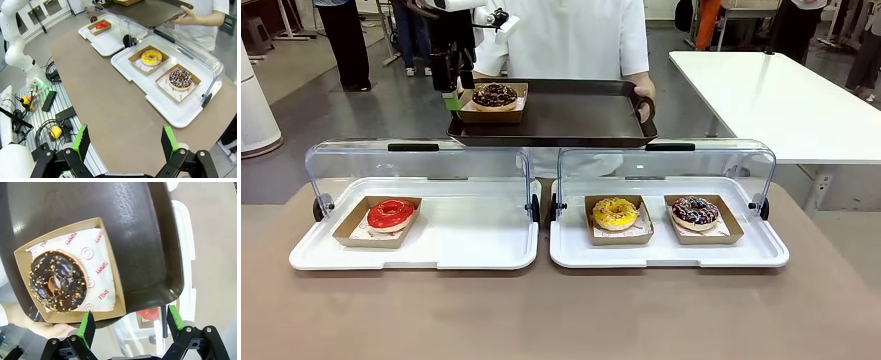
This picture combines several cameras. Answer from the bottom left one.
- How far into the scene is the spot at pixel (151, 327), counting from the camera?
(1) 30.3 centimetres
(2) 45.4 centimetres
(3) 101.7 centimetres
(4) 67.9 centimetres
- 2
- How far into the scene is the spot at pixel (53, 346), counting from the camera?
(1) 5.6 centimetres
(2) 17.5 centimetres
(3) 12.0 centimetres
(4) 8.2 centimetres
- 4
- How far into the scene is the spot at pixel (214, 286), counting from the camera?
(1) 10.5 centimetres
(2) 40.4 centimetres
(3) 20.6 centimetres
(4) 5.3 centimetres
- 2
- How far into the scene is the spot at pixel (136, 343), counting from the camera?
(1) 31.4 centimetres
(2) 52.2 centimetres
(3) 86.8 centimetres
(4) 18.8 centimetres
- 2
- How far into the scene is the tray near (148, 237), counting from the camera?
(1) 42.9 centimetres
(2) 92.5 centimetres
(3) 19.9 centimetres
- 3
